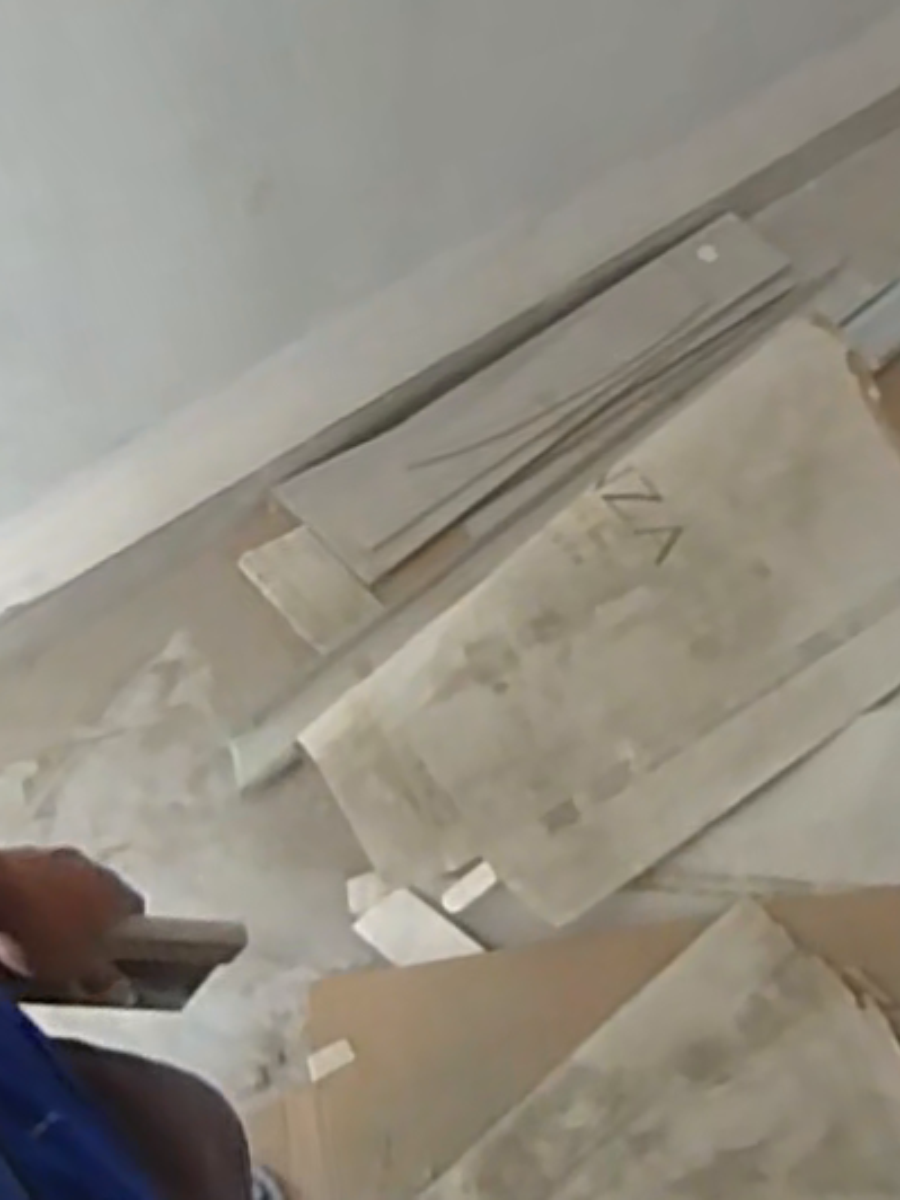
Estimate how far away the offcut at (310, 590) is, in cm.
169.0
